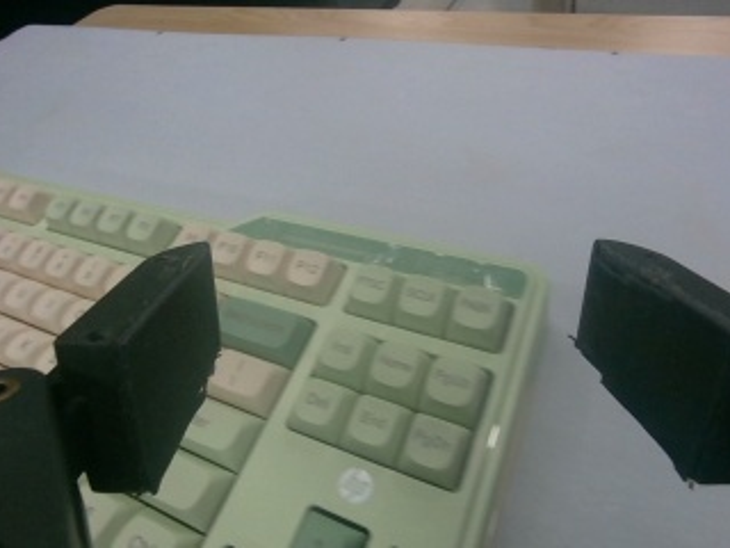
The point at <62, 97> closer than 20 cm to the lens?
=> No
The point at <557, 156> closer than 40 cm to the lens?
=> Yes
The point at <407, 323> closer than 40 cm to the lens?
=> Yes
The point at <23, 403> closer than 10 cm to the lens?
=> Yes
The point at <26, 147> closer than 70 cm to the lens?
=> Yes
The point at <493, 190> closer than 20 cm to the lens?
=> No
